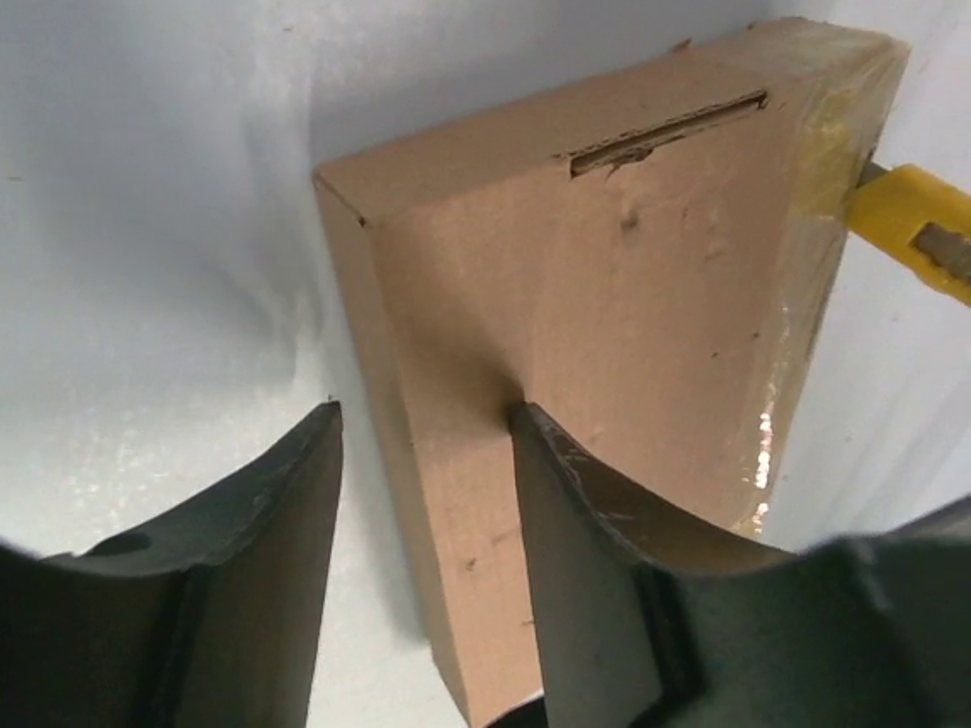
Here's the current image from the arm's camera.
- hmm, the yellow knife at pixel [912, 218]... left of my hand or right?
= right
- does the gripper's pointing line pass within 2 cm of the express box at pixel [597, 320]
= No
